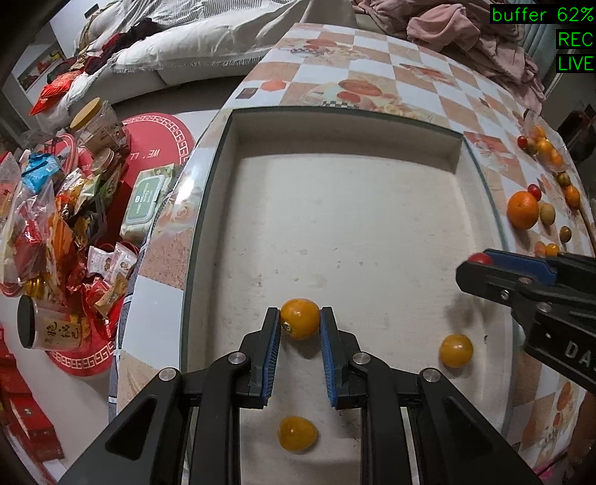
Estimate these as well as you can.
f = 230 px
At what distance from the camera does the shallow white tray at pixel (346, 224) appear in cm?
15.6 centimeters.
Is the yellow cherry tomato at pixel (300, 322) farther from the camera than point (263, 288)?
No.
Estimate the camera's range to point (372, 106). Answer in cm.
20.5 centimeters.
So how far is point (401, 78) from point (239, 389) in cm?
37.9 centimeters.
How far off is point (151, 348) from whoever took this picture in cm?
13.1 centimeters.
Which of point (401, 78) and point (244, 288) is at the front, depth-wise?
Point (244, 288).
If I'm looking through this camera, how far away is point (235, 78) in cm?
105.2 centimeters.
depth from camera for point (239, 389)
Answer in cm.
6.8 centimeters.
